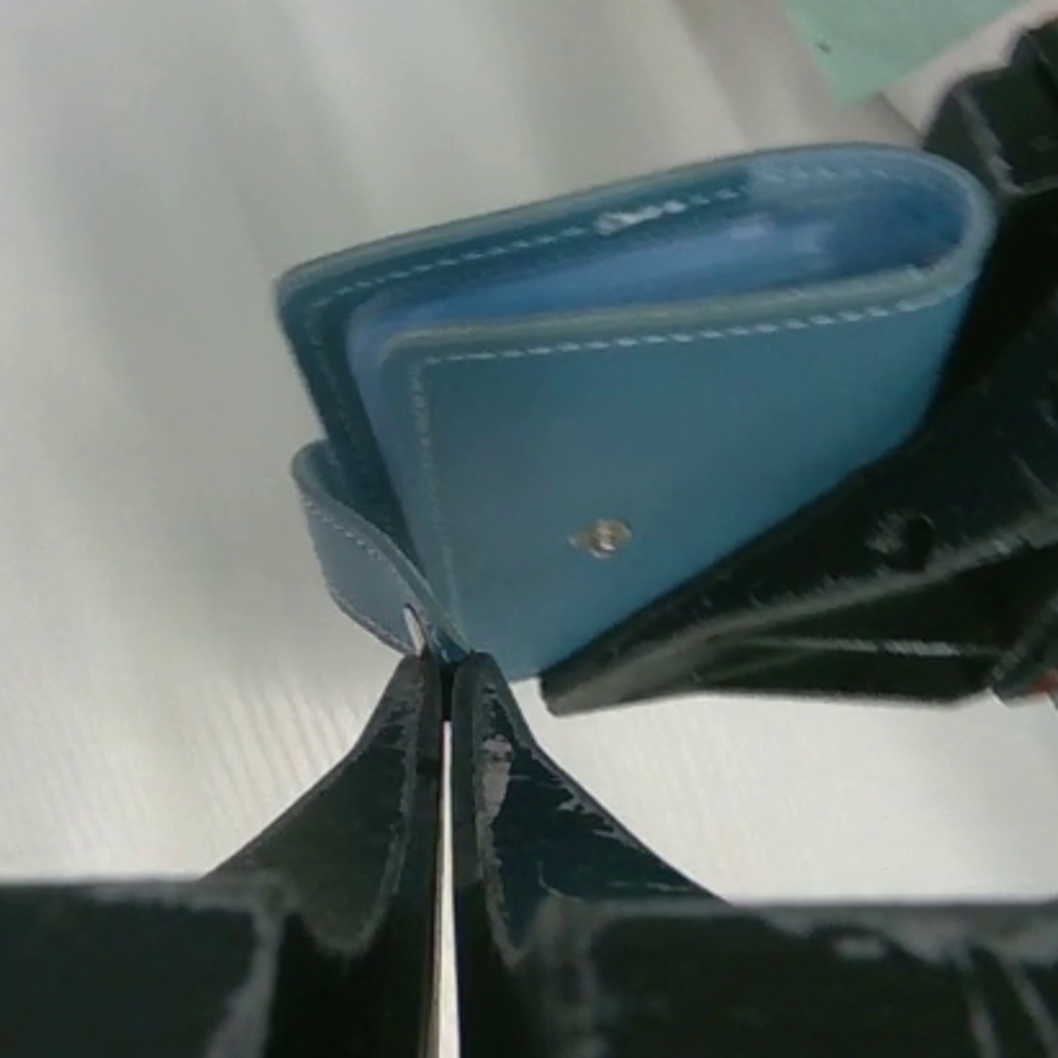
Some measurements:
Judging by the image, how wide do you think the card holder near (617,360) is? Tell me briefly.
=> 3.4 inches or so.
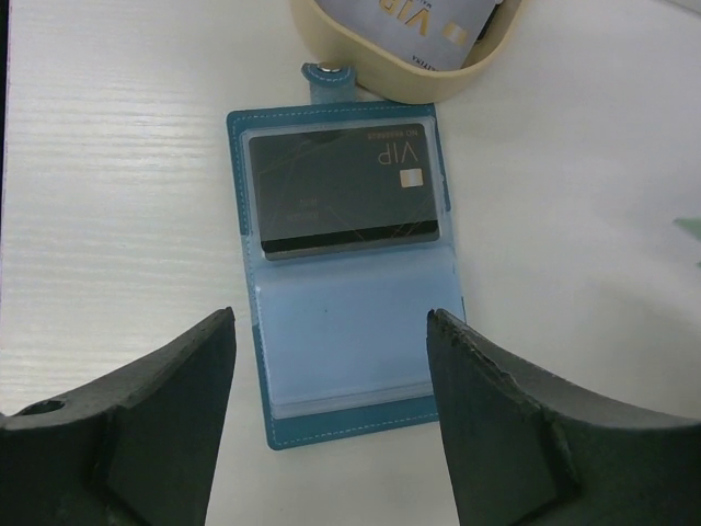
Judging by the image, how wide do you think the thin credit card near (342,180) is? Tell me briefly.
=> 2.2 inches or so.
